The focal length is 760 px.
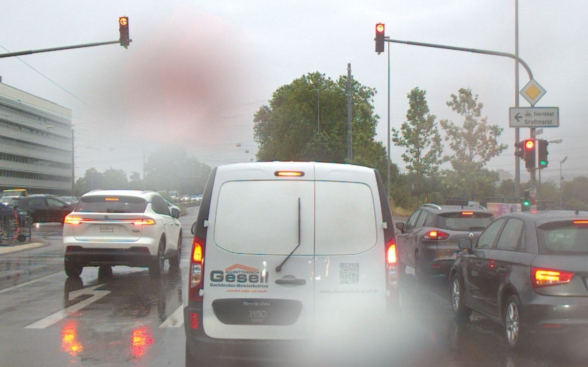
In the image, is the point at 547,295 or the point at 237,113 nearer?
the point at 237,113

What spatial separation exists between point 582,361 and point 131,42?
60.5 ft

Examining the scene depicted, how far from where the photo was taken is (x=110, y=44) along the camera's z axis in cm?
2308

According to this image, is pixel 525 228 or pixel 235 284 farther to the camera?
pixel 525 228

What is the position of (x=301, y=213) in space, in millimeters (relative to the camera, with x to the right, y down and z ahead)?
(58, 217, 5773)

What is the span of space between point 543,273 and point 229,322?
337cm

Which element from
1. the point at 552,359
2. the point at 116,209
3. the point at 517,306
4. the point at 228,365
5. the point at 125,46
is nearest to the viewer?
the point at 228,365

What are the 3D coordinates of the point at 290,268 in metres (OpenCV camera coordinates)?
(-0.03, 0.61, 5.74)

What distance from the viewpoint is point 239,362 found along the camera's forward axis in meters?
5.64

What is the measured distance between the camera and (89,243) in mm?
14137

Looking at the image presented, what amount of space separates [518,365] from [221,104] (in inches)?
159

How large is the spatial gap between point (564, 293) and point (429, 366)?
224cm

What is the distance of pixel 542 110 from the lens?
2301cm

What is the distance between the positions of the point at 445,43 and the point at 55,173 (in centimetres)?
1355

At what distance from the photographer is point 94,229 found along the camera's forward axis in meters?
14.0

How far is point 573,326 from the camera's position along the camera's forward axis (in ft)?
23.3

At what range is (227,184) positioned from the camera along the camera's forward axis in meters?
5.86

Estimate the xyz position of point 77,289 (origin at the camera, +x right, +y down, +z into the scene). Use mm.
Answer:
(-4062, 1899, 14292)

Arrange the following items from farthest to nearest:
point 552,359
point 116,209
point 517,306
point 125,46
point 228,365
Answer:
point 125,46 > point 116,209 > point 517,306 > point 552,359 > point 228,365

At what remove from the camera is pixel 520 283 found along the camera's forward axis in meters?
7.48

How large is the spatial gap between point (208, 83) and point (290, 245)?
1.31m

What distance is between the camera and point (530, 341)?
7.33 metres
